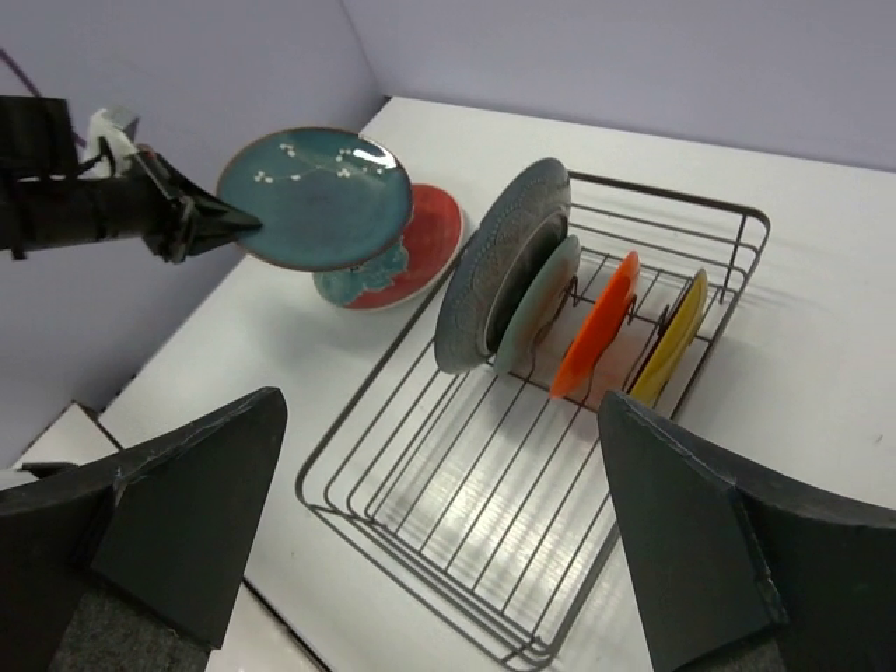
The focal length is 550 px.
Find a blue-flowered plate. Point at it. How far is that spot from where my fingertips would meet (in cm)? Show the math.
Where the fingertips would meet: at (438, 402), depth: about 14.9 cm
Blue-flowered plate: at (524, 227), depth: about 42.8 cm
Forward = object depth - fingertip depth = 42.8 - 14.9 = 27.9 cm
Right of the fingertips: about 5.6 cm
Down from the fingertips: about -10.0 cm
Distance = sqrt(forward^2 + right^2 + down^2) = sqrt(27.9^2 + 5.6^2 + (-10.0)^2) = 30.2 cm
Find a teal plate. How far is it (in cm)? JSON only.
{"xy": [328, 192], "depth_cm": 62.9}
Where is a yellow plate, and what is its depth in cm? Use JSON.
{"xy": [658, 370], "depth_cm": 40.4}
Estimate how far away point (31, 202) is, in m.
0.431
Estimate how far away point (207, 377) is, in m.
0.726
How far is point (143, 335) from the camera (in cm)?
82.3
